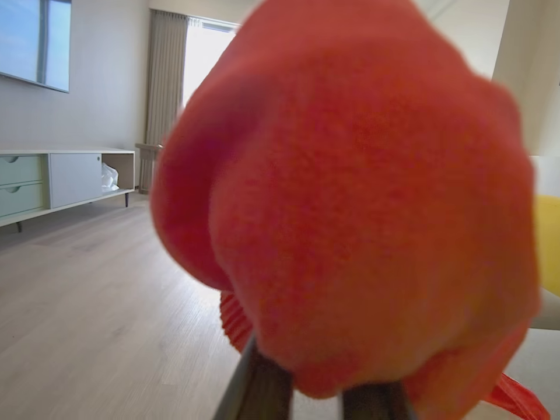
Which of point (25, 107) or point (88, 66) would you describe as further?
point (88, 66)

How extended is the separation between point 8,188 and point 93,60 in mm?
1320

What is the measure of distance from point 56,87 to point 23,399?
5.994 feet

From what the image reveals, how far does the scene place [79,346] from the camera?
2.984 ft

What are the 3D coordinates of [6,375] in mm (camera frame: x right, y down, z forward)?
(-696, 423, 770)

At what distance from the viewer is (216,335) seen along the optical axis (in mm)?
1009

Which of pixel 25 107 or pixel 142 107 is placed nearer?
pixel 25 107

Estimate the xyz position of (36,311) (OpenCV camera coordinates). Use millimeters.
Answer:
(-826, 346, 1045)

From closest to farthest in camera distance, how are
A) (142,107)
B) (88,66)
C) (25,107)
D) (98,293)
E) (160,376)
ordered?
(160,376), (98,293), (25,107), (88,66), (142,107)

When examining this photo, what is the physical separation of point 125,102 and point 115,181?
919 mm

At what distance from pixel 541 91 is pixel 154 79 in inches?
128.65

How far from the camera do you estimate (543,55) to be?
146.6 centimetres

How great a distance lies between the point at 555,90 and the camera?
1.371 meters

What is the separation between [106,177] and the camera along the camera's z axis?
2112 mm

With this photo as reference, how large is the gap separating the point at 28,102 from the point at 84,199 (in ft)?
2.058

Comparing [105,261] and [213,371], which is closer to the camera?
[213,371]

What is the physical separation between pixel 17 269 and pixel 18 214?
1.050ft

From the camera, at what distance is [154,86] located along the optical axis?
10.063ft

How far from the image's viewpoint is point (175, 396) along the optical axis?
2.496 ft

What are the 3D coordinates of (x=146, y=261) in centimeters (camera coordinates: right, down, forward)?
(-66.0, 25.9, 152.1)

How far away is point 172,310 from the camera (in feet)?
3.720

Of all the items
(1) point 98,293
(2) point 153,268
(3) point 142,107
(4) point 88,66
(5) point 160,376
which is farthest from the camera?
(3) point 142,107

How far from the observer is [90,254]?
1.522 meters
